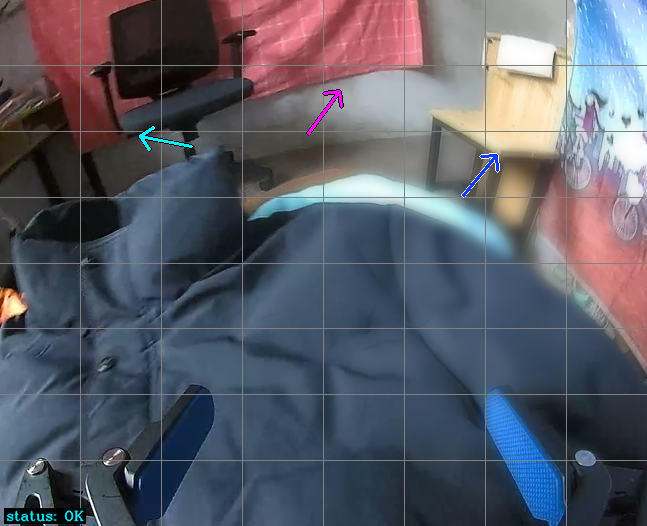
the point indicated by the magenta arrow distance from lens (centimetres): 148
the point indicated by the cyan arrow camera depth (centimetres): 127
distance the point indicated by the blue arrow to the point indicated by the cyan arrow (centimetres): 147
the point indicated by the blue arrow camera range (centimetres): 63
